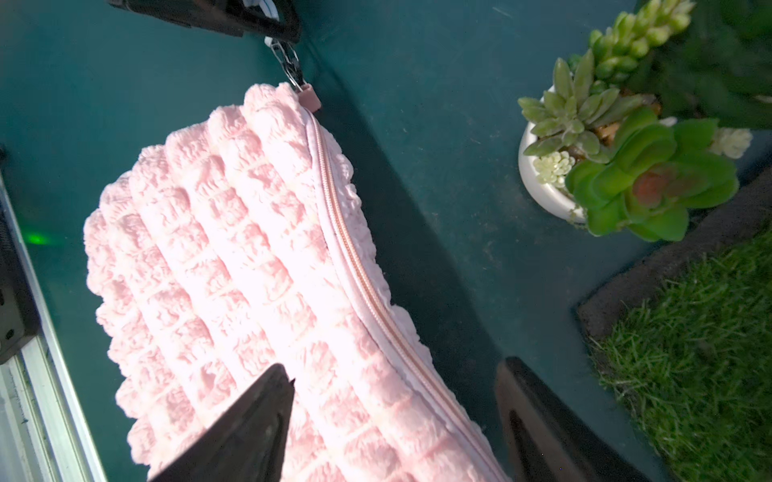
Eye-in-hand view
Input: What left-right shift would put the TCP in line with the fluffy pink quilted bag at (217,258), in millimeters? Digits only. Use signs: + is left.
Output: 93
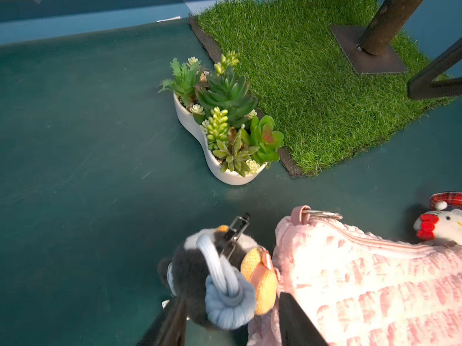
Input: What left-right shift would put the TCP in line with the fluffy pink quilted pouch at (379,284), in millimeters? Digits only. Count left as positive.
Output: -133
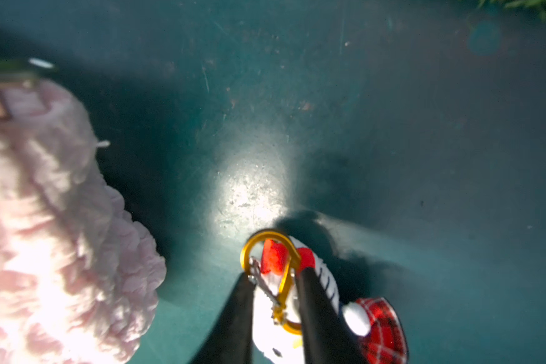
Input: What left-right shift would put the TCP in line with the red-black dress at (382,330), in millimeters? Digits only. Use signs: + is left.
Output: -59
